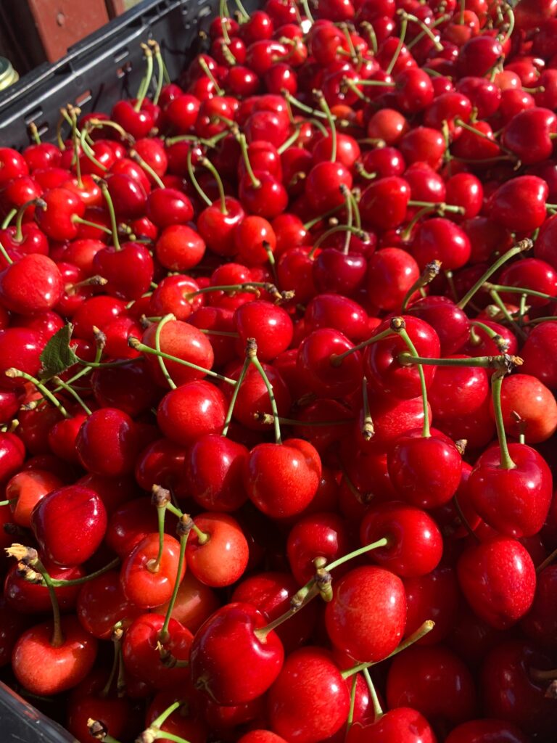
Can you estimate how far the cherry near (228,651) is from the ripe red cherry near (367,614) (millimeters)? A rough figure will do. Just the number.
34
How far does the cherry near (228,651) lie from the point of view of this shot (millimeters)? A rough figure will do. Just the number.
178
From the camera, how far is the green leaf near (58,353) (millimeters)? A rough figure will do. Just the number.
244
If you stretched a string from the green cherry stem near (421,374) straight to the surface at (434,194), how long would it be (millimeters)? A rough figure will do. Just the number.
142
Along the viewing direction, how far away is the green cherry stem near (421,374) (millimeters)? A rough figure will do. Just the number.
198
